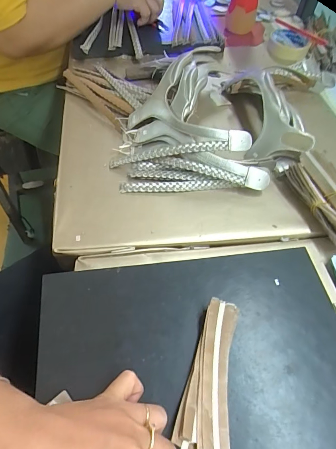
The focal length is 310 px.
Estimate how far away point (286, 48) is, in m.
0.654
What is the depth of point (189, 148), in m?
0.424
